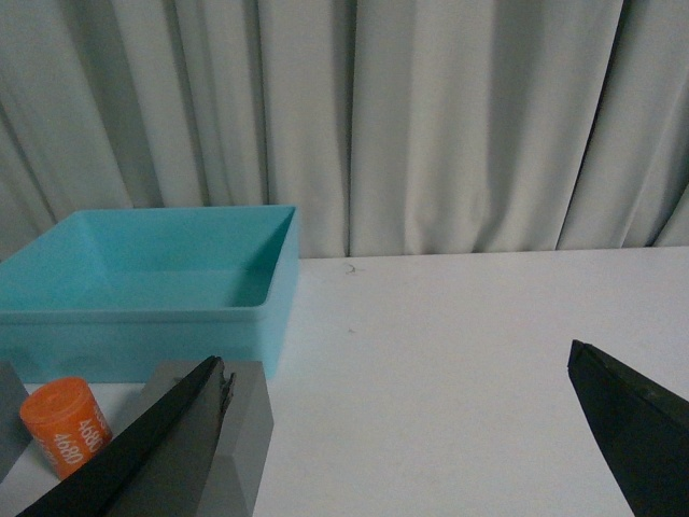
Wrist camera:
the square-hole cube at (243, 442) distance to camera (m): 0.31
d_depth(pixel (556, 257), pixel (426, 336)) (m): 0.14
the cylinder at (68, 425) distance from viewpoint (m): 0.32
closest between pixel (84, 405) and pixel (552, 110): pixel (84, 405)
